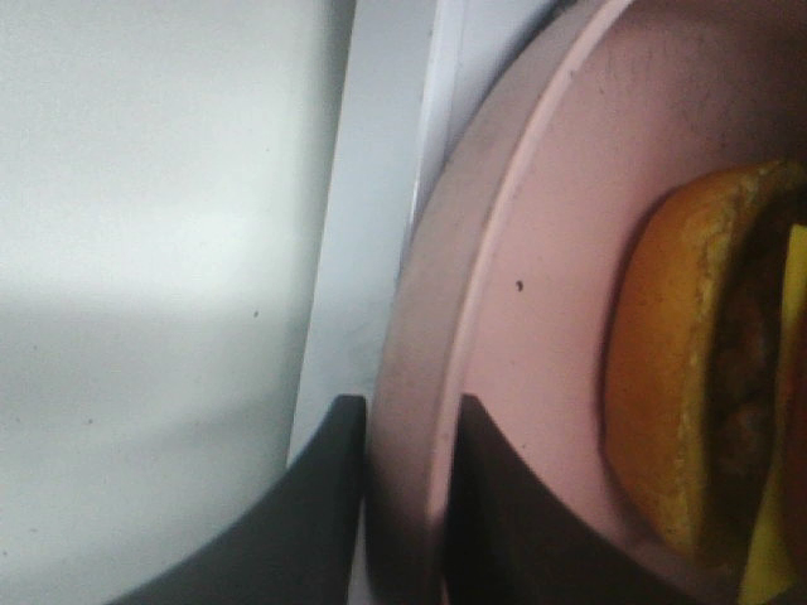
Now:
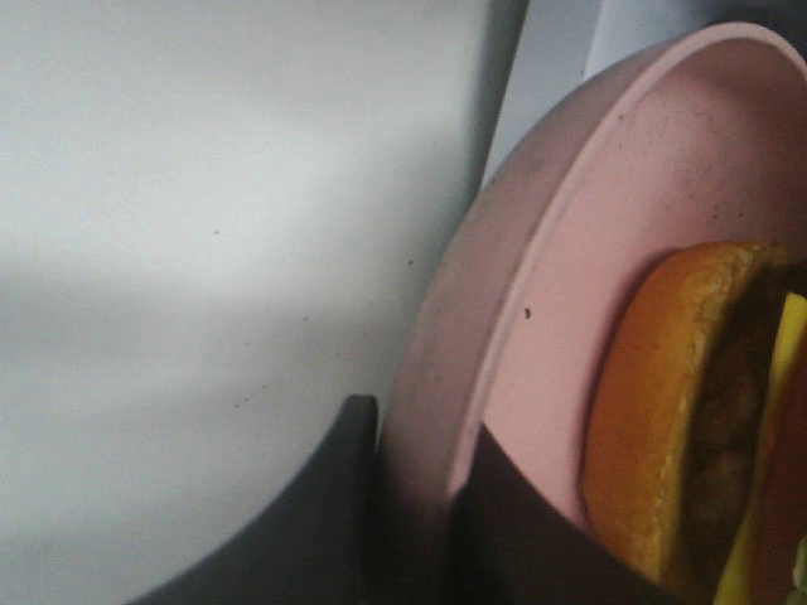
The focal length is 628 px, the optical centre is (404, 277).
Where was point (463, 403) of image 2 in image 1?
moved
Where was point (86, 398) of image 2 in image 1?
out of view
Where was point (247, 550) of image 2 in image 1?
on the gripper
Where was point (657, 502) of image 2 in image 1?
moved
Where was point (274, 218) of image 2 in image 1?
[14, 296]
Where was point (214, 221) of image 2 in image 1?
out of view
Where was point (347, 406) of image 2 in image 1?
on the gripper
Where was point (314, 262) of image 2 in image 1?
[98, 347]
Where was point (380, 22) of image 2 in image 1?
out of view
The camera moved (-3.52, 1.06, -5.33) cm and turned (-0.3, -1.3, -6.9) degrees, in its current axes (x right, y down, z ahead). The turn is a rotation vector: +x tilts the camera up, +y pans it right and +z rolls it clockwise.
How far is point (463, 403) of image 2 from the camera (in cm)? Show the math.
Match in image 1: it moved, so can't triangulate
Estimated depth ~ 8.3 cm
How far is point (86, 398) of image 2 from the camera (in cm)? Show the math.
Match in image 1: out of view, so can't triangulate
Estimated depth ~ 15.0 cm
